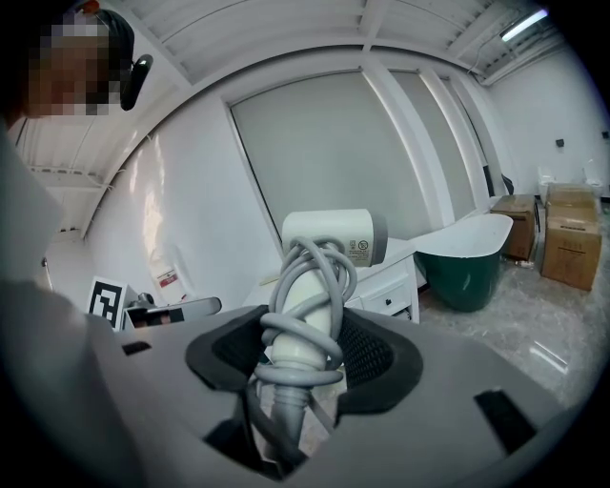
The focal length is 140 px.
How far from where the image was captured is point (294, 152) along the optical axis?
3.930ft

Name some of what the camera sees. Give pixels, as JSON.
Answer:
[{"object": "grey cord", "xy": [308, 285]}, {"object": "bathtub", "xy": [466, 256]}, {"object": "white hair dryer", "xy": [328, 238]}]

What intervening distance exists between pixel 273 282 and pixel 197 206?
0.947 meters

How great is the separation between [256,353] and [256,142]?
154.4cm

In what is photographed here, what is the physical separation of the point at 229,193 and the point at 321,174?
0.813m

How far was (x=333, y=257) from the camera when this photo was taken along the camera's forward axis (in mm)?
99

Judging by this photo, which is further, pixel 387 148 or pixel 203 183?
pixel 387 148

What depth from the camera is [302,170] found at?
47.96 inches

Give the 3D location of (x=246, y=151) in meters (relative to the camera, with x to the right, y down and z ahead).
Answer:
(-0.559, -0.837, 1.187)

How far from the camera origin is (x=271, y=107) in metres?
1.132

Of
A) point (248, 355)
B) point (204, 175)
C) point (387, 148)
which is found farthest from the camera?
point (387, 148)

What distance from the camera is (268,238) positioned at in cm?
112.8

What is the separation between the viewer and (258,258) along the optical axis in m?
1.147

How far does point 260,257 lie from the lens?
3.761ft

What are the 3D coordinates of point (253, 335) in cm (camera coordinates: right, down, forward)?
(-2.9, 5.4, 7.0)

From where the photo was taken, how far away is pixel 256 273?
1162 millimetres

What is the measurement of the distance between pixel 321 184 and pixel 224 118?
1112mm

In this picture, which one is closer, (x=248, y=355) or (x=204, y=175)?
(x=248, y=355)
